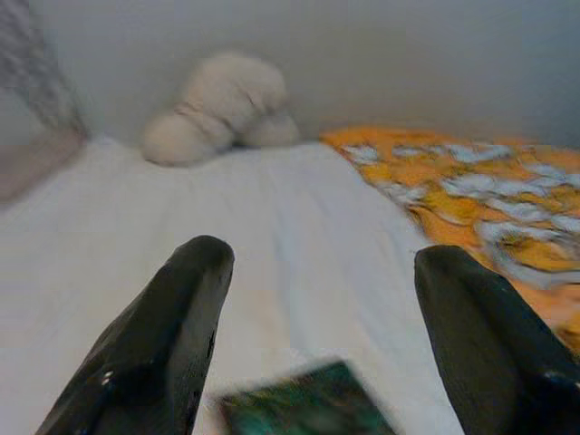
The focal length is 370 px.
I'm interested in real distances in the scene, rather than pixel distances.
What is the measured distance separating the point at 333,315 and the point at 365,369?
0.286 feet

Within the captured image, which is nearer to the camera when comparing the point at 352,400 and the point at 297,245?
the point at 352,400

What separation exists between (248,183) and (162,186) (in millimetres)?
190

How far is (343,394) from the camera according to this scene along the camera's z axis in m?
0.355

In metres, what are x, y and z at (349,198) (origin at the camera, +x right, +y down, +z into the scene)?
(0.114, -0.045, 0.782)

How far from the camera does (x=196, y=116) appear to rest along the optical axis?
0.959 meters

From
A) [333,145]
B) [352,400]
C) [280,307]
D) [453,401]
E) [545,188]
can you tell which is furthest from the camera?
[333,145]

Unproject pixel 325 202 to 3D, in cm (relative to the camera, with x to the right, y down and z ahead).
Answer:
(6.3, -3.6, 76.0)

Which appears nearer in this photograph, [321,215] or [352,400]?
[352,400]

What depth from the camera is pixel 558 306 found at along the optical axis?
1.507 feet

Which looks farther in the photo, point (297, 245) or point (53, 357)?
point (297, 245)

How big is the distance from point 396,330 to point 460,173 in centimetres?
61.7

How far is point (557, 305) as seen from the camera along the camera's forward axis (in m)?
0.460

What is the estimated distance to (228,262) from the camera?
0.352 feet

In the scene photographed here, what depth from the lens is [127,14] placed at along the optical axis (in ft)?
3.180

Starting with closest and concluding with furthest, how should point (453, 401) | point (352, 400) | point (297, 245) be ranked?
point (453, 401) → point (352, 400) → point (297, 245)

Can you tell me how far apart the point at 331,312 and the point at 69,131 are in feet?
3.138

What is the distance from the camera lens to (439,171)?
0.933 m

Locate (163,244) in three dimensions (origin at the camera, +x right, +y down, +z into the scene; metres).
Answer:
(-0.215, 0.039, 0.603)

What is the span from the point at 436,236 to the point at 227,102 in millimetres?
633

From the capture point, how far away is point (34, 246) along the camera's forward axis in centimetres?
58.9

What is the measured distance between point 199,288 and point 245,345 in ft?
1.188

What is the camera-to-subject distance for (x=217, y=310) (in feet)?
0.327
